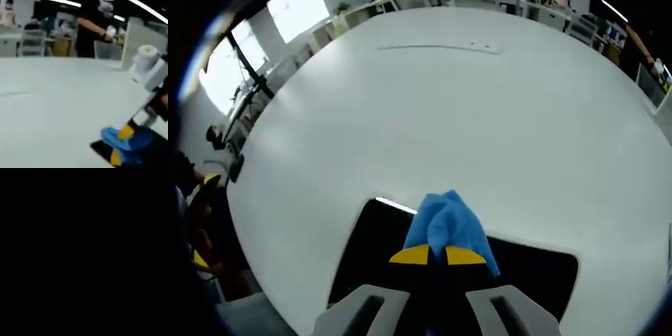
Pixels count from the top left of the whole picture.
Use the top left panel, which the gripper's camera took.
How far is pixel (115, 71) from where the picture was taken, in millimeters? From the viewpoint of this photo, pixel (115, 71) is 1273 mm away.
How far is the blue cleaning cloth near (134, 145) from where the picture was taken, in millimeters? From the viewpoint of this photo, the blue cleaning cloth near (134, 145) is 364 mm away.
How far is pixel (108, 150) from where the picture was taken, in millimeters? From the viewpoint of this photo, pixel (108, 150) is 370 mm away.
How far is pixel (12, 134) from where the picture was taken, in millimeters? From the viewpoint of this photo, pixel (12, 134) is 357 mm away.
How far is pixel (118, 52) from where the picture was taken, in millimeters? From the viewpoint of this photo, pixel (118, 52) is 1930 mm away.
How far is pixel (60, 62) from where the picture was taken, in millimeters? From the viewpoint of this photo, pixel (60, 62) is 1236 mm away.
